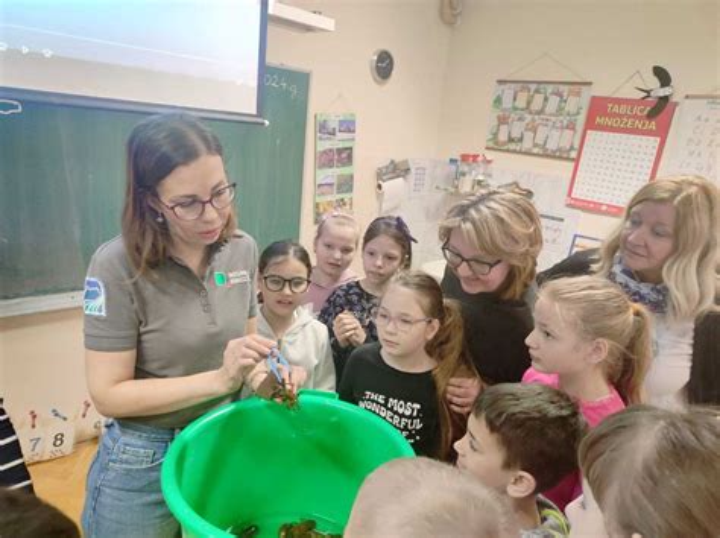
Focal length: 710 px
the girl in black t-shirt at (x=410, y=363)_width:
29 cm
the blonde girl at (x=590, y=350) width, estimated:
27 cm
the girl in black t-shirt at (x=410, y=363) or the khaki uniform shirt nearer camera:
The khaki uniform shirt
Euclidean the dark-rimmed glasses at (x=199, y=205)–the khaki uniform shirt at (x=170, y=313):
21 cm
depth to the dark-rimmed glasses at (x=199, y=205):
135 cm
